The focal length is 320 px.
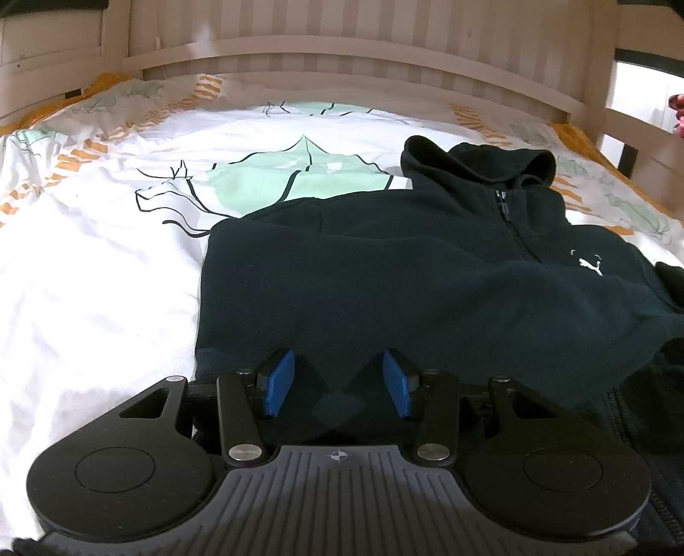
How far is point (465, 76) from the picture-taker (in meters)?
0.836

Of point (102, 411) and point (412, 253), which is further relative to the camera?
point (412, 253)

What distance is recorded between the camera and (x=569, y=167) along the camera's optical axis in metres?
0.551

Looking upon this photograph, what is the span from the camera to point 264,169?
306 mm

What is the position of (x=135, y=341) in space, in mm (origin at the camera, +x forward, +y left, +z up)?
(136, 103, -28)

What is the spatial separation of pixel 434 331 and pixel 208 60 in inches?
45.40

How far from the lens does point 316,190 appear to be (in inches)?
11.58

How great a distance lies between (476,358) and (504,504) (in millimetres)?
97

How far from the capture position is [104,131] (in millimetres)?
466

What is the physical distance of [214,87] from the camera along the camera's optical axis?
2.621 feet

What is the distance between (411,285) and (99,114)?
2.597ft

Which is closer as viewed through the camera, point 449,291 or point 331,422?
point 331,422

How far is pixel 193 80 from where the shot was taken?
786 mm

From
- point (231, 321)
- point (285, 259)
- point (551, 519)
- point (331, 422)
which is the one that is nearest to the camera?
point (551, 519)

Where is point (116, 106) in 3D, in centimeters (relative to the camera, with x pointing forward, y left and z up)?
(54.9, 55.3, 44.9)

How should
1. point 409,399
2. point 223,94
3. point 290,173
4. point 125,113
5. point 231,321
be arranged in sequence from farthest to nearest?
point 223,94, point 125,113, point 290,173, point 231,321, point 409,399

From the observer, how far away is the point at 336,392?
0.124 metres

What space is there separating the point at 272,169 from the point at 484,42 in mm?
1016

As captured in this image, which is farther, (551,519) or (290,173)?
(290,173)

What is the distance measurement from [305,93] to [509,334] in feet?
2.840

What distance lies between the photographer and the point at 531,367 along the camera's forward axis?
0.421ft

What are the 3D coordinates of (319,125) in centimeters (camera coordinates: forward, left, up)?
(50.4, 3.3, 28.1)

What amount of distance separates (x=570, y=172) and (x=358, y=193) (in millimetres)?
569
